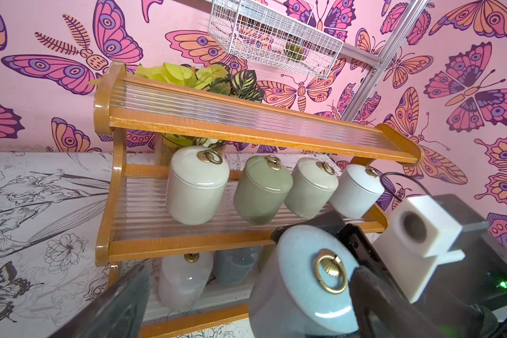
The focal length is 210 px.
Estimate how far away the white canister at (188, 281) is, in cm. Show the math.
True span ≈ 7.4 cm
Opposite edges: (157, 284), (208, 280)
Span in pixels = √((208 − 157)² + (284 − 280)²) = 51 px
Distance = focal length × true span ÷ span in pixels = 210 × 7.4 ÷ 51 = 30.5 cm
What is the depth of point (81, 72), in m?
0.451
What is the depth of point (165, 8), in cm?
44.3
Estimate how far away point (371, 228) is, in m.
0.396
